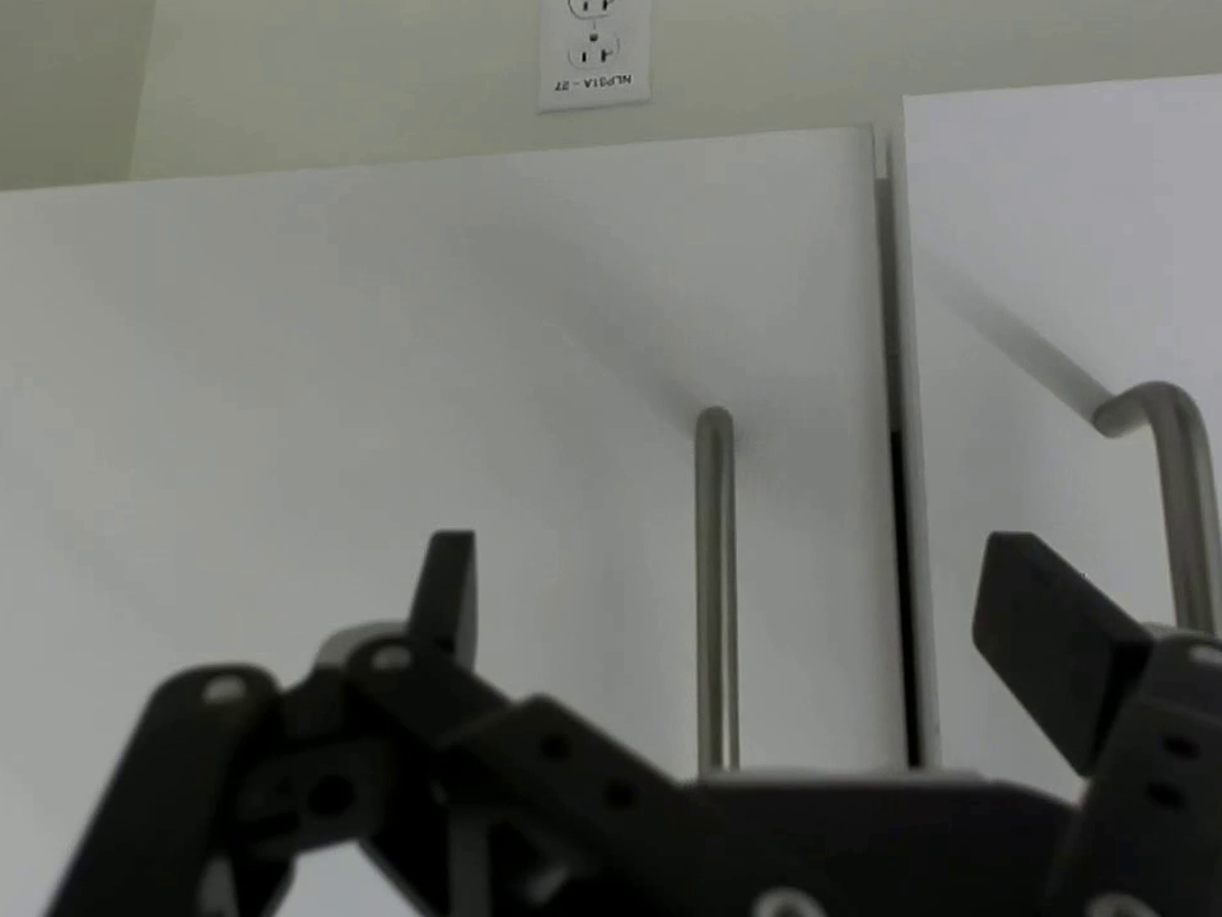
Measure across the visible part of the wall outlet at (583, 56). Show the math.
True size ≈ 7.3 cm
Opposite edges: (540, 56), (649, 56)
Size in pixels = 649 − 540 = 109 px
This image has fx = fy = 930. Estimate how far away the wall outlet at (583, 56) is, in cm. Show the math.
Distance = focal length × true size / size in pixels = 930 × 7.3 / 109 = 62.3 cm
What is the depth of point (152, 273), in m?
0.25
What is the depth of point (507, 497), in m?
0.22
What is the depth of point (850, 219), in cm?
21.5
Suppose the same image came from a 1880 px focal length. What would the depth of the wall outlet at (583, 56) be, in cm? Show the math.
Distance = focal length × true size / size in pixels = 1880 × 7.3 / 109 = 125.9 cm
